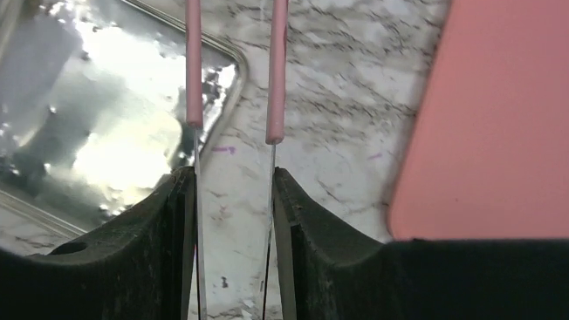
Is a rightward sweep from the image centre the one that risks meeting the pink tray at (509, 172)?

yes

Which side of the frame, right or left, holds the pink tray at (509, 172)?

right

